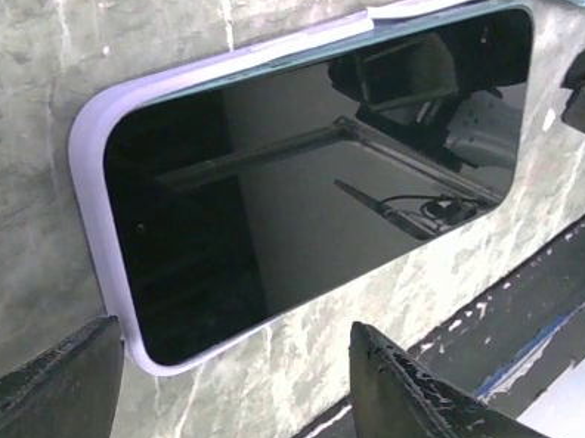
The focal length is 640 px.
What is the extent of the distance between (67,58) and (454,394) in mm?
99

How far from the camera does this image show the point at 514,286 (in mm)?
326

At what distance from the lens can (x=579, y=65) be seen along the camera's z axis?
21.1 centimetres

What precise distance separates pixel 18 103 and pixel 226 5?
5.6cm

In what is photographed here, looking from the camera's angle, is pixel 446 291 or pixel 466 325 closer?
pixel 446 291

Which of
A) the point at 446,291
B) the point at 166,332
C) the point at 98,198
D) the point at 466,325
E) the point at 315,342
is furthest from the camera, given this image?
the point at 466,325

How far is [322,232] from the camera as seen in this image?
18.6cm

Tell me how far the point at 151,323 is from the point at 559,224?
25.7 centimetres

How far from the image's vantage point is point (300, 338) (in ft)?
0.714

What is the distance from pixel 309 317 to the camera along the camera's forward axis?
8.56 inches

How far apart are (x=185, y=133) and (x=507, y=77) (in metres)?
0.125

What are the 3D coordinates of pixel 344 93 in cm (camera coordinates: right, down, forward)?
(1.4, -3.3, 17.2)

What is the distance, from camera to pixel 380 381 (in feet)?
0.358

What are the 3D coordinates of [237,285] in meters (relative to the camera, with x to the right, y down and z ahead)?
(-0.015, 0.018, 0.169)

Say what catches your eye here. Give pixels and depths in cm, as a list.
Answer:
- phone (316, 183): 17.7 cm

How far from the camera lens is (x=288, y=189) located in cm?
17.0

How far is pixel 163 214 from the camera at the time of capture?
14.6 cm

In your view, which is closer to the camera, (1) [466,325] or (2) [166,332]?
(2) [166,332]
